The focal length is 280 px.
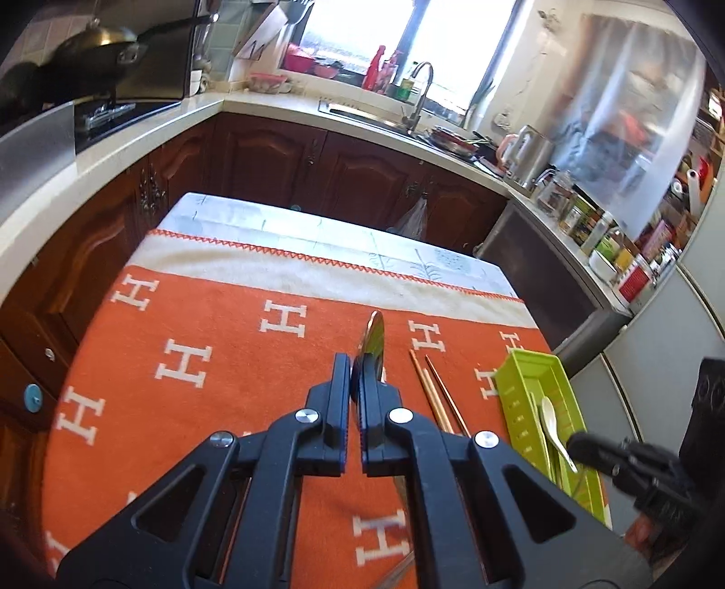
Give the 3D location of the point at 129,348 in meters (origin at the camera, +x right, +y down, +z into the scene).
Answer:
(-0.211, 0.059, 0.192)

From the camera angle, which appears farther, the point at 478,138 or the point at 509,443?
the point at 478,138

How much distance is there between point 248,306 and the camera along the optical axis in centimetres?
28.2

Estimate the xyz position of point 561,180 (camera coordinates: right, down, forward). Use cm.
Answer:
(82.6, -42.1, 83.8)

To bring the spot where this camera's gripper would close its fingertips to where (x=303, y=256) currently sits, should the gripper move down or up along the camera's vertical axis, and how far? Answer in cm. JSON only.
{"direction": "up", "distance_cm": 7.4}

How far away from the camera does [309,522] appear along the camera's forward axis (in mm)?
150

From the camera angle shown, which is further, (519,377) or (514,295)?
(514,295)

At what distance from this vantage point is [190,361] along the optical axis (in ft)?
0.700

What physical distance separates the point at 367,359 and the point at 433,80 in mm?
1633

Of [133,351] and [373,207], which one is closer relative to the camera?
[133,351]

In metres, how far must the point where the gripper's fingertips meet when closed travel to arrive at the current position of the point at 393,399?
0.041

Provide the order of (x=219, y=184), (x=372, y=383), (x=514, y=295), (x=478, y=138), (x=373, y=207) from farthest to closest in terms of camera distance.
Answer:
(x=478, y=138)
(x=373, y=207)
(x=219, y=184)
(x=514, y=295)
(x=372, y=383)

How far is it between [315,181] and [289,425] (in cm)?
89.7

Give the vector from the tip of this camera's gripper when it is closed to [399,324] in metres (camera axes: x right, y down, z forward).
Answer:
(0.055, 0.014, 0.210)

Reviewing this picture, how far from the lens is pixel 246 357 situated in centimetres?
24.0

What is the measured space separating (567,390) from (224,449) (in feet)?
1.375

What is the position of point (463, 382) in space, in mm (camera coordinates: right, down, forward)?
(130, 117, 303)

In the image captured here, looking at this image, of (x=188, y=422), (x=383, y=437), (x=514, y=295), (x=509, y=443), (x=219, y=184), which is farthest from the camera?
(x=219, y=184)

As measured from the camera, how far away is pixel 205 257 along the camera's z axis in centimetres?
30.9

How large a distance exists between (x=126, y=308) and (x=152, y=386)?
0.097m

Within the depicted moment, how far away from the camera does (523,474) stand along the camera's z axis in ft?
0.170

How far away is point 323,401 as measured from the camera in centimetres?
9.4

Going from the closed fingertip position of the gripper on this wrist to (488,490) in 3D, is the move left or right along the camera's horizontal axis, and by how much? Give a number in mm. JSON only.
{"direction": "right", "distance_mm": 34}

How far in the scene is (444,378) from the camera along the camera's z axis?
29.9 cm

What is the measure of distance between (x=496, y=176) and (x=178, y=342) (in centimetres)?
130.7

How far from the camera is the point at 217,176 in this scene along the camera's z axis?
80.4 cm

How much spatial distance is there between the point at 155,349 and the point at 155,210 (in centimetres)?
41.7
